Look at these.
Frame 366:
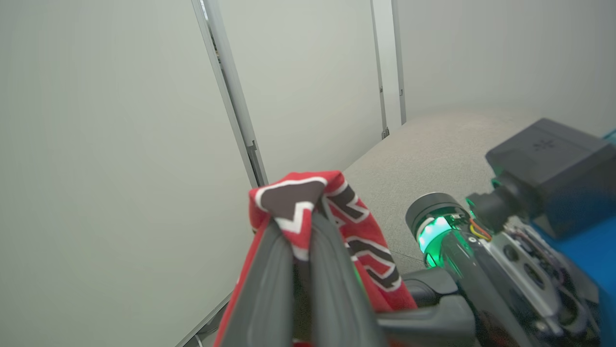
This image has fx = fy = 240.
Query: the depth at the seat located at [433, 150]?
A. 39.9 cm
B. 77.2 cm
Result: B. 77.2 cm
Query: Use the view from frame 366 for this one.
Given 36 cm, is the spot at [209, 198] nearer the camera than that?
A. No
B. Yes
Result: A. No
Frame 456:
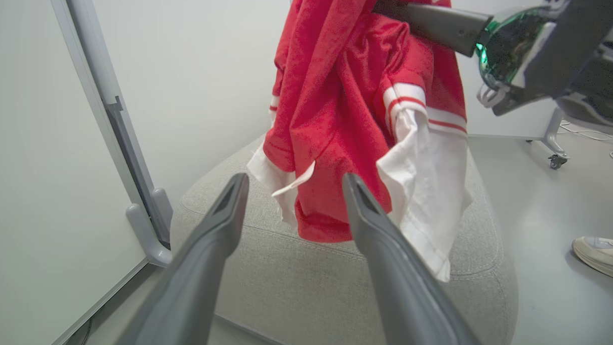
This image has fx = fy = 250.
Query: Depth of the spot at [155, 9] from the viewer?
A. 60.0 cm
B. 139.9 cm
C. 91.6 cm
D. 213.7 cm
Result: A. 60.0 cm
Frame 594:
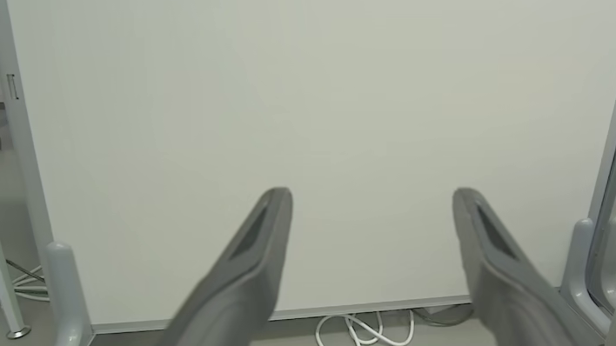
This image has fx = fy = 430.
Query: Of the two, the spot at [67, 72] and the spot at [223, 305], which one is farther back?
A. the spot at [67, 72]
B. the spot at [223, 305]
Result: A. the spot at [67, 72]
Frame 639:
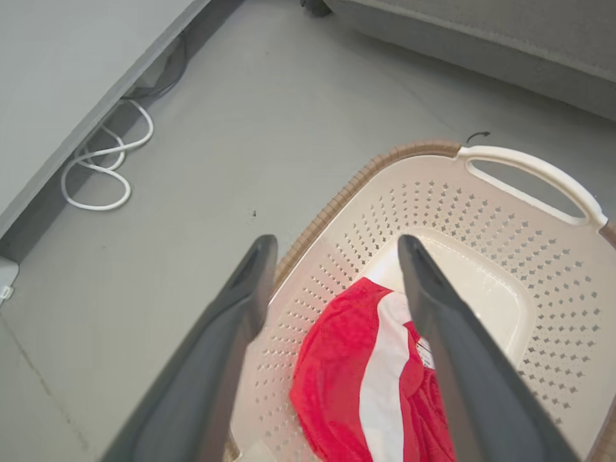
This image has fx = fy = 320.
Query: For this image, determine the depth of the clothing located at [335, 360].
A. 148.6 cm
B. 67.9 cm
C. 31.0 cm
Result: C. 31.0 cm
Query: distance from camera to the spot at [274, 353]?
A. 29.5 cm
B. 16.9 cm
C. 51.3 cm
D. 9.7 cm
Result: A. 29.5 cm
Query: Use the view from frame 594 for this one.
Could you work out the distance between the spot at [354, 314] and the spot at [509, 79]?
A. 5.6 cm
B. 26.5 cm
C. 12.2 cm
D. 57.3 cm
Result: D. 57.3 cm
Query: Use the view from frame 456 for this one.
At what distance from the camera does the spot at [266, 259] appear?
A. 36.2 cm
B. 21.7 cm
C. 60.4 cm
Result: A. 36.2 cm
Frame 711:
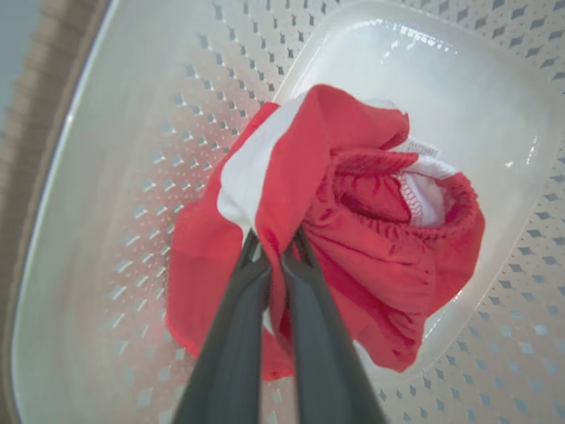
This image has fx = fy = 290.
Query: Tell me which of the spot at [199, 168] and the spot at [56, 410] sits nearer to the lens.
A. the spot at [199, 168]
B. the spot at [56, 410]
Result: B. the spot at [56, 410]
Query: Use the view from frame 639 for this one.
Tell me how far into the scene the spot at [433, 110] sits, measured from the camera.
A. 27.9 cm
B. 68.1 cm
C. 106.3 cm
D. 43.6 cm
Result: D. 43.6 cm
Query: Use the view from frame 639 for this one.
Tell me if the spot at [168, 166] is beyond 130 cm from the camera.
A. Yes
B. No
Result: B. No
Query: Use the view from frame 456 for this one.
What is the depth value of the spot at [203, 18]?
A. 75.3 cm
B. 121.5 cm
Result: A. 75.3 cm
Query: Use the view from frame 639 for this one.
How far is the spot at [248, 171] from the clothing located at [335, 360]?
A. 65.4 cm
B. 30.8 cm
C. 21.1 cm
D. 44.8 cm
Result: B. 30.8 cm
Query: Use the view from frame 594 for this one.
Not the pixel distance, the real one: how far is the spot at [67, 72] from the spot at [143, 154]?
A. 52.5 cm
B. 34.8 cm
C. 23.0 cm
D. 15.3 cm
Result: D. 15.3 cm
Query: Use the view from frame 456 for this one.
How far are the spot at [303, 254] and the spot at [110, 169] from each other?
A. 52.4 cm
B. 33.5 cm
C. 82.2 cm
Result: A. 52.4 cm
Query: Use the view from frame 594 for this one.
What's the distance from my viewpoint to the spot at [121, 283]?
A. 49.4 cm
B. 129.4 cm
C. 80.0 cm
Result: C. 80.0 cm
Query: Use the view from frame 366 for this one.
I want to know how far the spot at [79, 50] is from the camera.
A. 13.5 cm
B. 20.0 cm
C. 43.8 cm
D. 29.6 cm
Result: C. 43.8 cm
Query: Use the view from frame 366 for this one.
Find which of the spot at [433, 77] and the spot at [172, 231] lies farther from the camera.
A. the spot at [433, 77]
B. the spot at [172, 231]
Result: A. the spot at [433, 77]
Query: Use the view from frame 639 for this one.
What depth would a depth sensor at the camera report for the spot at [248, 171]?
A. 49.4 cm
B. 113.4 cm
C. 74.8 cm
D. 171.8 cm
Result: A. 49.4 cm
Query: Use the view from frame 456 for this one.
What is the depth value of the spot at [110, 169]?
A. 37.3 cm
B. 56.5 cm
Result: B. 56.5 cm
